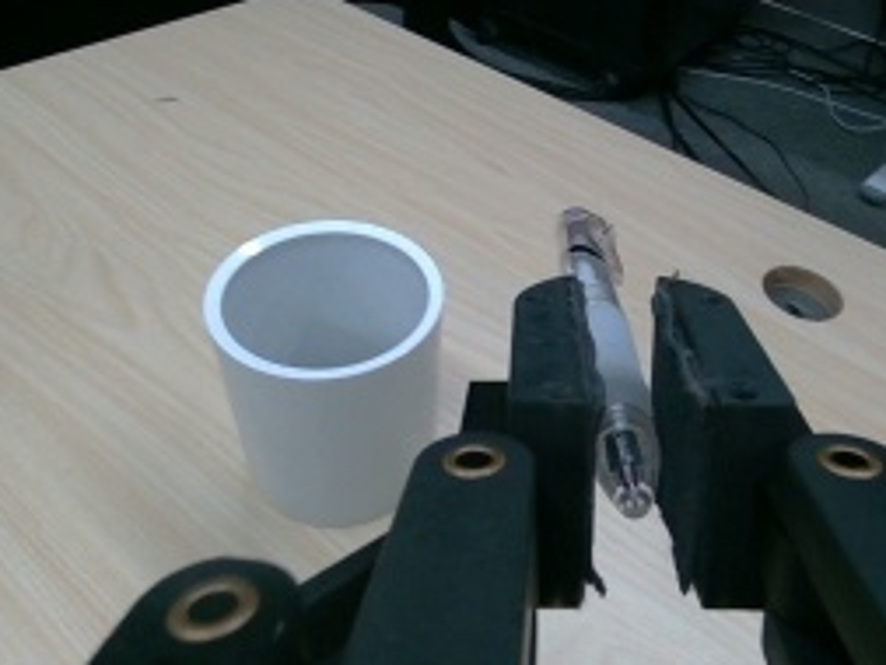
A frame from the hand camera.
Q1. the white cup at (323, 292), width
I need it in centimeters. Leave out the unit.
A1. 7.3

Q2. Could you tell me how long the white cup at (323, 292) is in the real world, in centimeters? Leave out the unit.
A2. 12.2

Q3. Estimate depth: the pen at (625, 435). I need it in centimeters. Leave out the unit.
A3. 8.7

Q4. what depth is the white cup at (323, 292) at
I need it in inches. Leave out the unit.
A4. 13.0

